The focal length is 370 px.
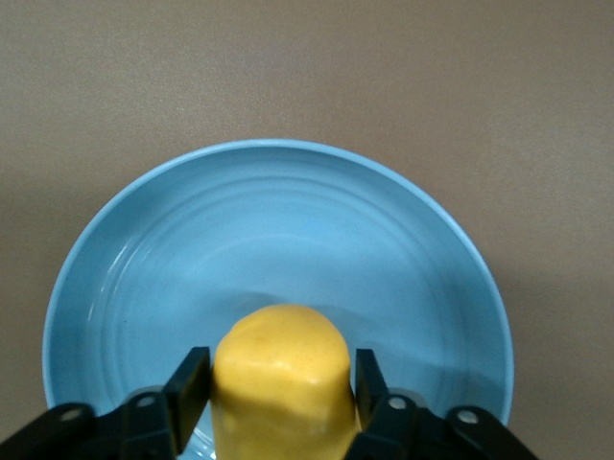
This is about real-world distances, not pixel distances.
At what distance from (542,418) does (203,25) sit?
24.6 centimetres

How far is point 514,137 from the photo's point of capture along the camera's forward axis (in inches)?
6.55

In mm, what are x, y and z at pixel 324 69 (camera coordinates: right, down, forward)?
(7, -73, 166)

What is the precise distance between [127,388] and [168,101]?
0.137 m

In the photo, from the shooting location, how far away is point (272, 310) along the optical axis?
0.148m

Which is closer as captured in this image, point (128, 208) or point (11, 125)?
point (128, 208)

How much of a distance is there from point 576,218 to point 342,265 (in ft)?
0.360

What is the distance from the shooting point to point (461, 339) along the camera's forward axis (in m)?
0.162

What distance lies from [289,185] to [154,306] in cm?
8.5

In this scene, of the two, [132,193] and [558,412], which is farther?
[558,412]

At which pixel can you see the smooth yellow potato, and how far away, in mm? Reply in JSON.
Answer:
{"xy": [280, 379], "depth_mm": 130}

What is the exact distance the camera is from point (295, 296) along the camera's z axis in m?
0.171

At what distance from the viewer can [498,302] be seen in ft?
0.482

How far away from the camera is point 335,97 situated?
16.7 centimetres

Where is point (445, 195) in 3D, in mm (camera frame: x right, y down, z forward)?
(63, -17, 170)

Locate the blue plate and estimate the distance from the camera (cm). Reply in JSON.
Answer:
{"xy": [143, 249], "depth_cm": 16.6}

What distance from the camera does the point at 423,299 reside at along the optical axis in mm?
165

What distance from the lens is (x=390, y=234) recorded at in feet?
0.529
